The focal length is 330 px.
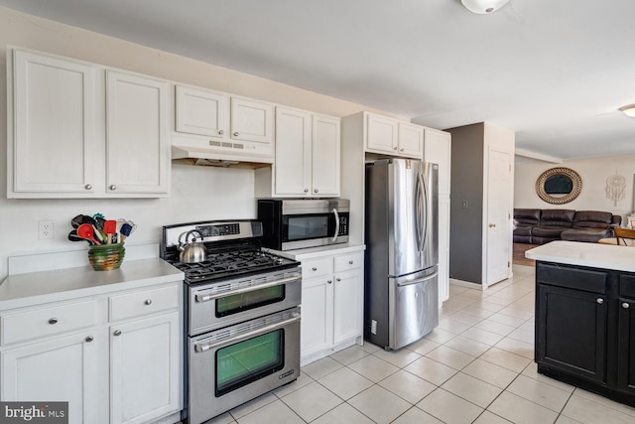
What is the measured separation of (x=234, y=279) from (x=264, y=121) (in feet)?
4.12

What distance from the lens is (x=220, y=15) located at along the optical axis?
6.47 ft

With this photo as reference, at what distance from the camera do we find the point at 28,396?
4.88ft

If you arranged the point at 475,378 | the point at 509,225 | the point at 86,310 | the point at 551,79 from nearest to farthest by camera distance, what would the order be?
the point at 86,310 < the point at 475,378 < the point at 551,79 < the point at 509,225

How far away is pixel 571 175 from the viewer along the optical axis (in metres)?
8.80

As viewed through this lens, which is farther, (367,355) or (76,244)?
(367,355)

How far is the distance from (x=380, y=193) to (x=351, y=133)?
0.64 metres

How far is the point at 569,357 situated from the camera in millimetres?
2318

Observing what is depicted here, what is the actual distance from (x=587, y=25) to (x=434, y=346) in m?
2.64

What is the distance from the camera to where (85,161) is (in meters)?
1.87

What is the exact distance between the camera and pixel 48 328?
1516mm

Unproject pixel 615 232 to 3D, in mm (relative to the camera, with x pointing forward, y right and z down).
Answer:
(3719, 3388, 237)

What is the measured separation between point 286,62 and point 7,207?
206 centimetres

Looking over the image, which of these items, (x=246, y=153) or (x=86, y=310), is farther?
(x=246, y=153)

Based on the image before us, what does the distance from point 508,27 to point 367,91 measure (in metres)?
1.41

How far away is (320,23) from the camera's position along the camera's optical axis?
6.72 ft

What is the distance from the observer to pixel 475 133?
461 centimetres

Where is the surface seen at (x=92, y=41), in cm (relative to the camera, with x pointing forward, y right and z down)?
(214, -147, -112)

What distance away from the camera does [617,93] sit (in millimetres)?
3344

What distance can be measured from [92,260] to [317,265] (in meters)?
1.49

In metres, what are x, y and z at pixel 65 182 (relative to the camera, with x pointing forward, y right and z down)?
(1.82, -1.40, -0.17)

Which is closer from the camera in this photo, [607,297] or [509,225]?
[607,297]

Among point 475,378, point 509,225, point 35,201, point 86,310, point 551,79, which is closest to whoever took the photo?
point 86,310
